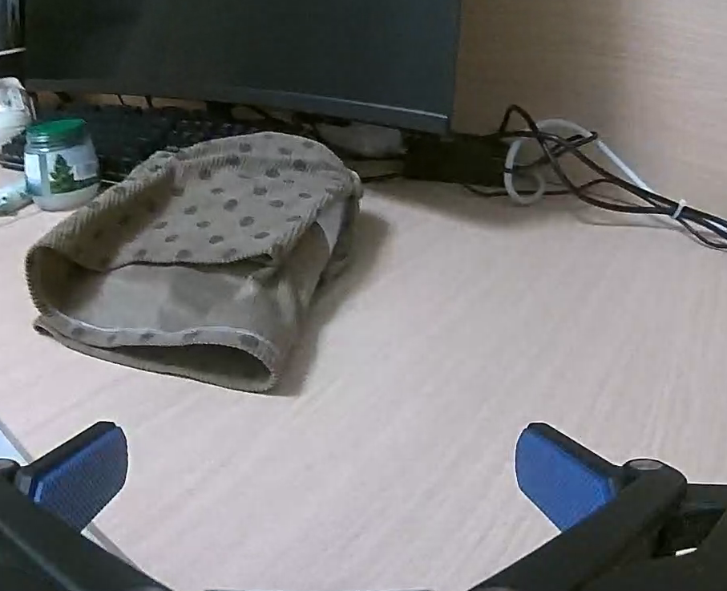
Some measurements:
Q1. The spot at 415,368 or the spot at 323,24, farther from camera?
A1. the spot at 323,24

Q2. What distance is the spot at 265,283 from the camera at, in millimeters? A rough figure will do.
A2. ~327 mm

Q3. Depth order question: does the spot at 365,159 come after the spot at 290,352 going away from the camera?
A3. yep

